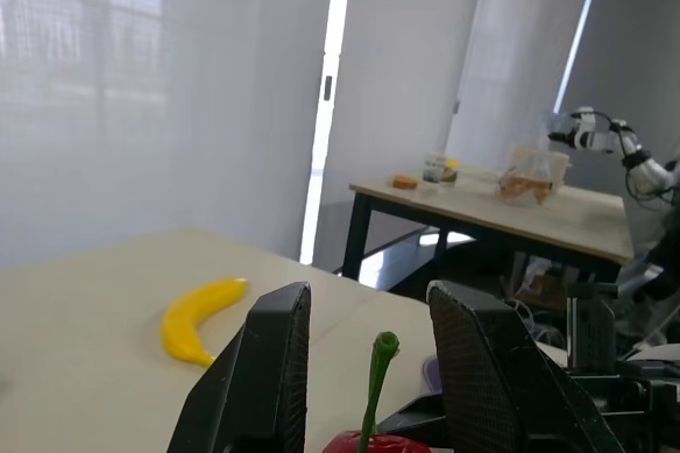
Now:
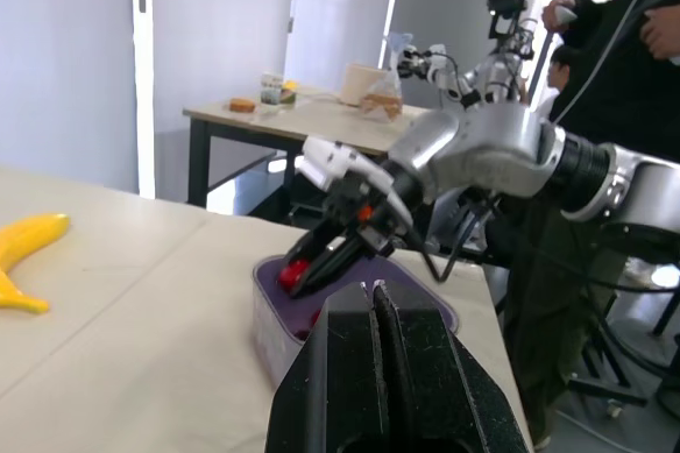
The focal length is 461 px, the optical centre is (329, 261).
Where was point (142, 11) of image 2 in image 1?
[326, 99]
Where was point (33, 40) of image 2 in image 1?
[237, 125]
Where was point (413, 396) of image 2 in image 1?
on the gripper
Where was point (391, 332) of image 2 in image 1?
on the gripper
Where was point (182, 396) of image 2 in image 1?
out of view
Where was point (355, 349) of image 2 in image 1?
on the gripper
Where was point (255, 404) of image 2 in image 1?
out of view
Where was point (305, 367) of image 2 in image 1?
on the gripper
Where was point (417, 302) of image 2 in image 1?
on the gripper
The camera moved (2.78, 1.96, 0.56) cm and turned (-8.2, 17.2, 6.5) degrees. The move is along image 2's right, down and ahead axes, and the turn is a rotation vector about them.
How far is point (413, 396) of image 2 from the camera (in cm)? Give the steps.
Match in image 1: it moves with the camera, so can't triangulate
Depth by eye ≈ 6.2 cm
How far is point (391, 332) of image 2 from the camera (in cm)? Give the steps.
Match in image 1: it moves with the camera, so can't triangulate
Depth by eye ≈ 7.3 cm
